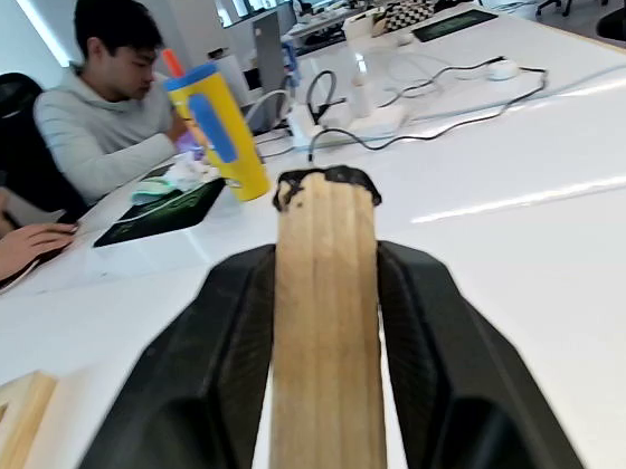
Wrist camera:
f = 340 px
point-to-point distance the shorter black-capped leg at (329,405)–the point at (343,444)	9 mm
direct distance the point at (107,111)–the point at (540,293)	1226 mm
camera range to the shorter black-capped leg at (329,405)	81 mm
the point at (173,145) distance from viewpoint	1011 mm
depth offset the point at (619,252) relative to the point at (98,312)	-191 mm
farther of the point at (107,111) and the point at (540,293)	The point at (107,111)
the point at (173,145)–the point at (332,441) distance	1066 mm
